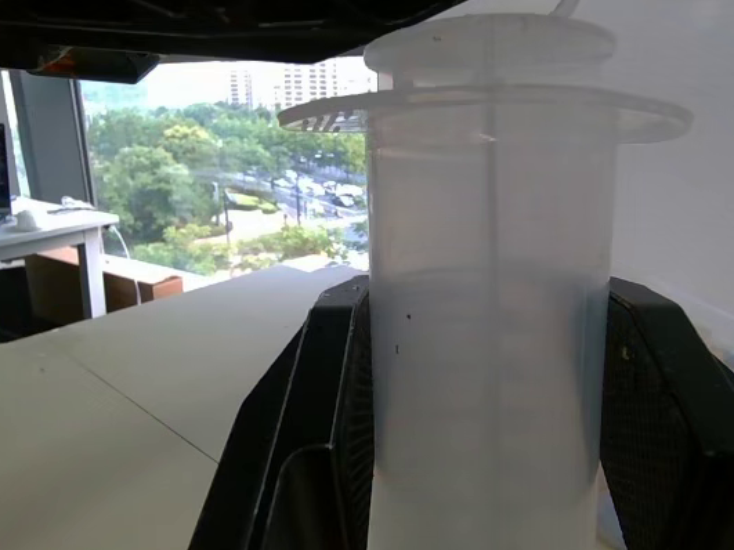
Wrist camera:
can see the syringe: yes
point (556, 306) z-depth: 75 mm
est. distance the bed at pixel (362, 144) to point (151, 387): not in this picture
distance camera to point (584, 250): 76 mm
